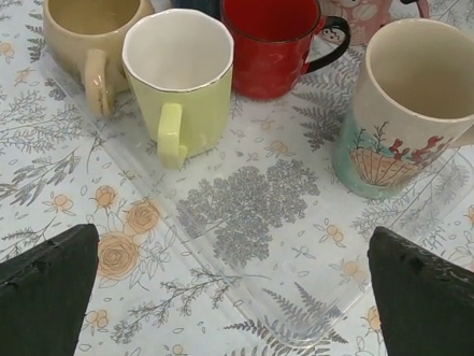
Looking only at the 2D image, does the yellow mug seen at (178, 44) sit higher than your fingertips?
yes
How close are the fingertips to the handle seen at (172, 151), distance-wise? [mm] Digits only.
185
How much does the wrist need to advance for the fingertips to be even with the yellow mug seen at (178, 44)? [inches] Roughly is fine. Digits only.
9
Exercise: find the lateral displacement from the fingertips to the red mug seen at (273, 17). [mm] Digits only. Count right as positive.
38
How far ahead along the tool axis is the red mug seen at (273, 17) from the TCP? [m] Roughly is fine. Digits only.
0.33
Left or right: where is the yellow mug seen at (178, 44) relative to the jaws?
left
